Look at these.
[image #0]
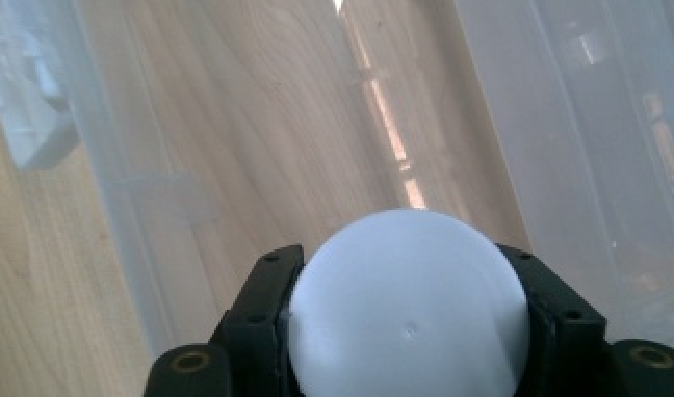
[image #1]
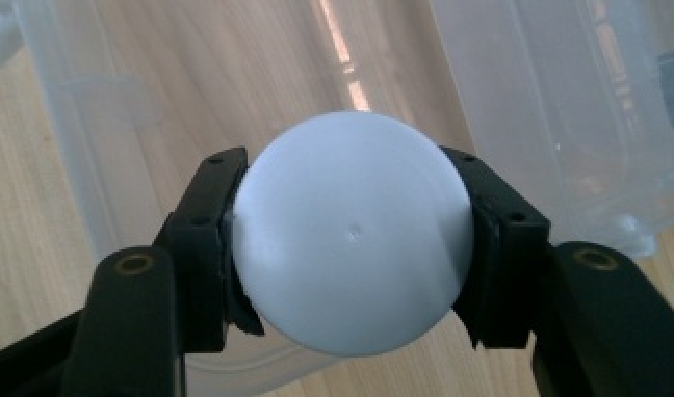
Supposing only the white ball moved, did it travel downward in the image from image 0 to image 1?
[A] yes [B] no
B
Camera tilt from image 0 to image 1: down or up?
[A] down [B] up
A
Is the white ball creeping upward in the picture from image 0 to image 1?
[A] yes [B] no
A
